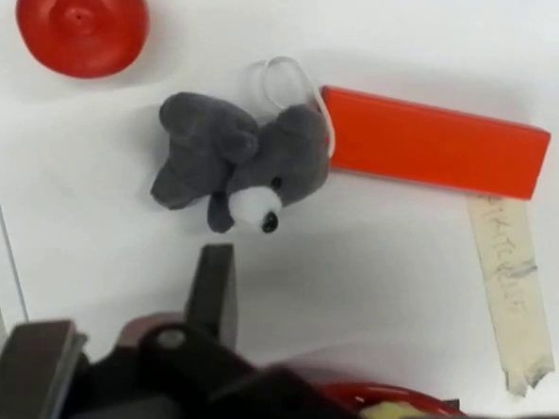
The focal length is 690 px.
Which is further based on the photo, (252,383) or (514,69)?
(514,69)

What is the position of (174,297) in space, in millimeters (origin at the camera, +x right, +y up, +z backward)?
(-44, -37, -291)

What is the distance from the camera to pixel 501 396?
12.60 inches

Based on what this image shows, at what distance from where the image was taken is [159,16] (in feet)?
0.839

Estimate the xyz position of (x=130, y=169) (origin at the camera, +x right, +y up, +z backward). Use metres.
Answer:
(-0.058, 0.016, -0.273)

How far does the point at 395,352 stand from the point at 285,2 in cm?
15.8

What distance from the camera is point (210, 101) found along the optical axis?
241 millimetres

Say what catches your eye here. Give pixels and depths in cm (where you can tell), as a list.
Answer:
- orange-red block (435, 141): 26.4 cm
- bowl (349, 394)
- tape strip (510, 288): 30.2 cm
- red pepper-like toy (81, 17): 21.1 cm
- grey bear (204, 145): 24.0 cm

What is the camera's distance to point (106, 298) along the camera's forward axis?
0.947 feet

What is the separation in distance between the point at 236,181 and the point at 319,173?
1.15 inches

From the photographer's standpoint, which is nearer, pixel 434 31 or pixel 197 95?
pixel 197 95

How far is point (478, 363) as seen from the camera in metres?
0.313

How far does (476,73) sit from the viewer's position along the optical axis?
0.271 metres

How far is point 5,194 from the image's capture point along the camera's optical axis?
0.272 m

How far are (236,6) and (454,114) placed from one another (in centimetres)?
9.3

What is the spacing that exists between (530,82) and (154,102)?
149 millimetres

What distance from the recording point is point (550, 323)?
1.015ft

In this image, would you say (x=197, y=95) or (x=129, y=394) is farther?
(x=197, y=95)
